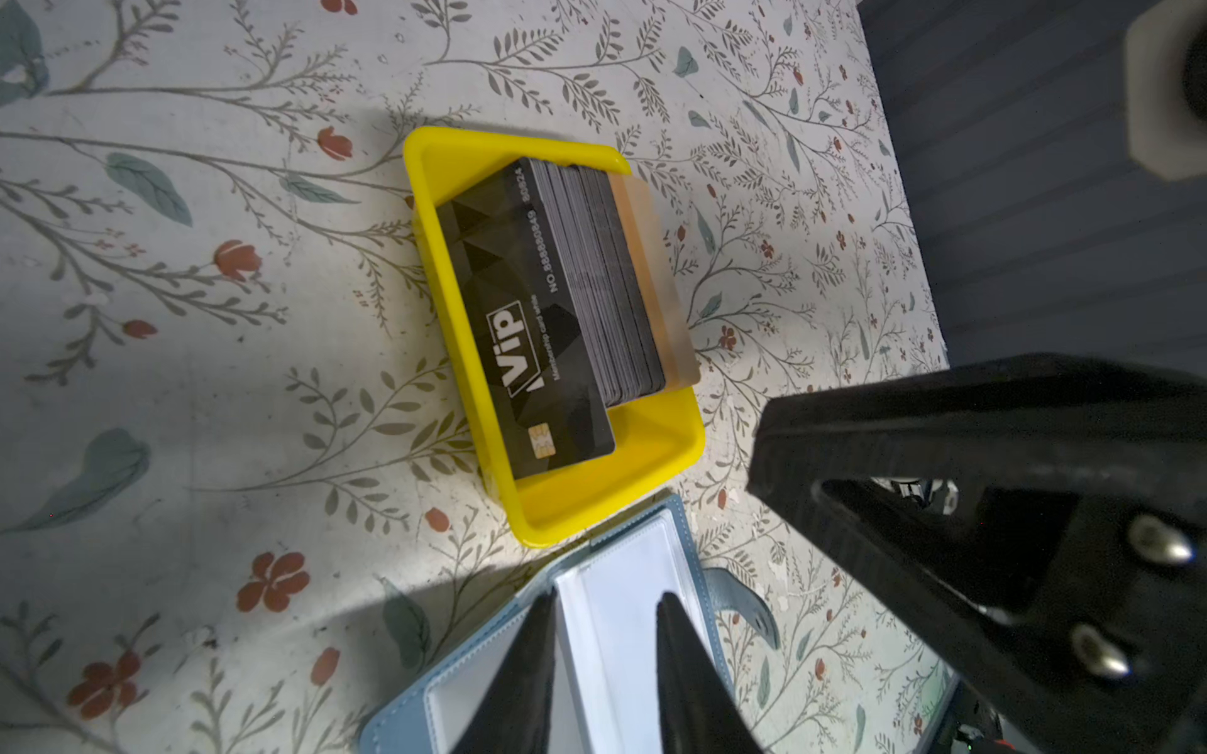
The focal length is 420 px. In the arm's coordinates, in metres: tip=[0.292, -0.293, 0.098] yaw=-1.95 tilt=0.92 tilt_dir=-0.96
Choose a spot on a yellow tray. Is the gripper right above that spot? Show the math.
Yellow tray: pixel (588, 510)
Spot straight below the gripper: (475, 569)
Gap right in the picture ~ 0.023 m
Gap up in the picture ~ 0.020 m
Picture right, in the arm's axes = (cos(yaw), sin(yaw)) = (cos(-1.95), sin(-1.95)) = (-0.370, -0.929)
Picture up, in the arm's axes = (-sin(yaw), cos(yaw)) = (0.929, -0.370)
Move = gap right * picture right + gap up * picture up = 0.023 * (-0.370, -0.929) + 0.020 * (0.929, -0.370) = (0.010, -0.029) m
Goal = tip + move = (0.292, -0.293) + (0.010, -0.029) = (0.302, -0.322) m
Length of the move = sqrt(0.010**2 + (-0.029)**2) = 0.031 m
Lined up (within 0.02 m)? 0.031 >= 0.02, so no
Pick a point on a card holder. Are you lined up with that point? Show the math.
Card holder: pixel (614, 567)
Spot straight below the gripper: (475, 569)
Gap right in the picture ~ 0.059 m
Gap up in the picture ~ -0.003 m
Picture right, in the arm's axes = (cos(yaw), sin(yaw)) = (cos(-1.95), sin(-1.95)) = (-0.370, -0.929)
Picture up, in the arm's axes = (-sin(yaw), cos(yaw)) = (0.929, -0.370)
Move = gap right * picture right + gap up * picture up = 0.059 * (-0.370, -0.929) + (-0.003) * (0.929, -0.370) = (-0.025, -0.054) m
Goal = tip + move = (0.292, -0.293) + (-0.025, -0.054) = (0.267, -0.347) m
Length of the move = sqrt((-0.025)**2 + (-0.054)**2) = 0.060 m
Lined up (within 0.02 m)? 0.060 >= 0.02, so no
